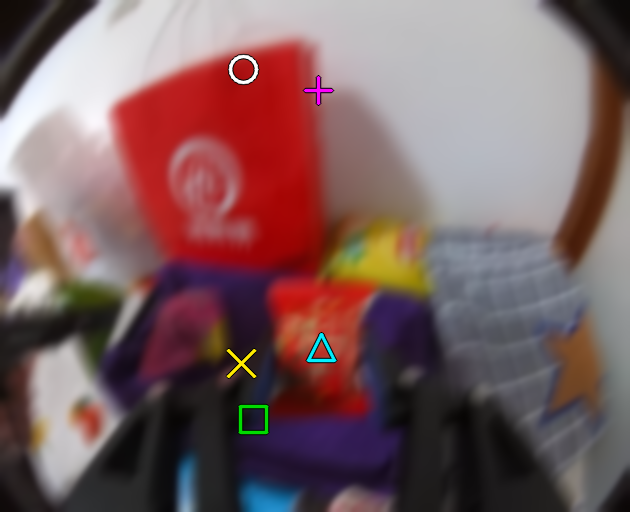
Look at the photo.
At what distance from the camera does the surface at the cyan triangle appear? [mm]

103mm.

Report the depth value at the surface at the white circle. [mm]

131mm.

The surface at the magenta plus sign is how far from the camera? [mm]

243mm.

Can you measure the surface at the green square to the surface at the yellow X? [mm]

25mm.

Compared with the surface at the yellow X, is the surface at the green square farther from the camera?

No.

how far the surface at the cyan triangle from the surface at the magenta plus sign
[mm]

293mm.

